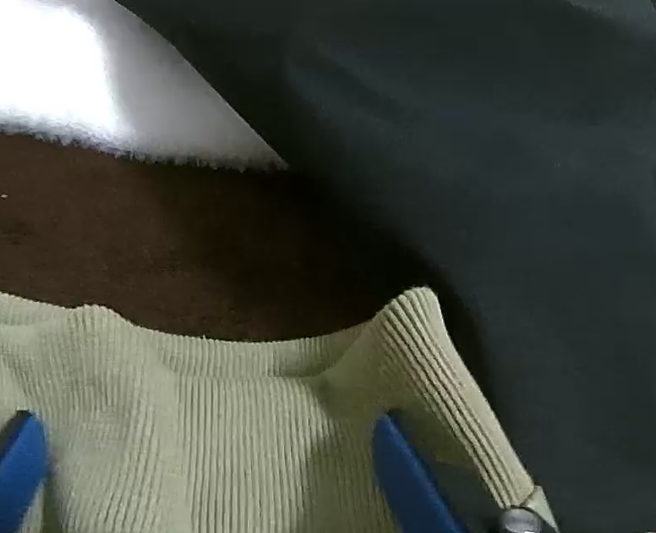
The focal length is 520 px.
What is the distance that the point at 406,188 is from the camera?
13.9 cm

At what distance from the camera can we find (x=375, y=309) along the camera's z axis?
0.171 m

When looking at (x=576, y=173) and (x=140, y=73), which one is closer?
(x=576, y=173)

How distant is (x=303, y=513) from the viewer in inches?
4.35

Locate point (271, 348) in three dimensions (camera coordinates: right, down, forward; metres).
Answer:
(-0.015, 0.022, 0.141)

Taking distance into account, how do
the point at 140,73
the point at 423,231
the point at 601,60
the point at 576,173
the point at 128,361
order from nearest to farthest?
the point at 128,361, the point at 423,231, the point at 576,173, the point at 601,60, the point at 140,73

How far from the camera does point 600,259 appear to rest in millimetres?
147

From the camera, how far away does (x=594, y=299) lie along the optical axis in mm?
142

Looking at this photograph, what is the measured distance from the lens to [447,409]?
0.361ft

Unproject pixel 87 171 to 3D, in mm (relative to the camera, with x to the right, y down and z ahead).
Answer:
(-95, -39, 190)

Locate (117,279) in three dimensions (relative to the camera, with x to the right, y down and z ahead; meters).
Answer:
(-0.070, 0.004, 0.164)

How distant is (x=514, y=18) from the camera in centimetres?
17.2

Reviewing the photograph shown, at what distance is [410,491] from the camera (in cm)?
9.2

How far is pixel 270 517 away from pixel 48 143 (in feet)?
0.576

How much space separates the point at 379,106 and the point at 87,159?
0.122 m

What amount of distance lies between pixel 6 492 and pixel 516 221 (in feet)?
0.462

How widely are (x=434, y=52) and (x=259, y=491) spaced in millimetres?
140

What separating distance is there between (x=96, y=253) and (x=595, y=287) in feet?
0.538

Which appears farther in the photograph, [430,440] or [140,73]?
[140,73]

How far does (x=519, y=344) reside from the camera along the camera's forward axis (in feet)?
0.433

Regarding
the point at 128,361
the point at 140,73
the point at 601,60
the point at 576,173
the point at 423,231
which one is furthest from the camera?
the point at 140,73

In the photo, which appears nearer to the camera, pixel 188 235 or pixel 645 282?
pixel 645 282

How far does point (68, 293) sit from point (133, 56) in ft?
0.376
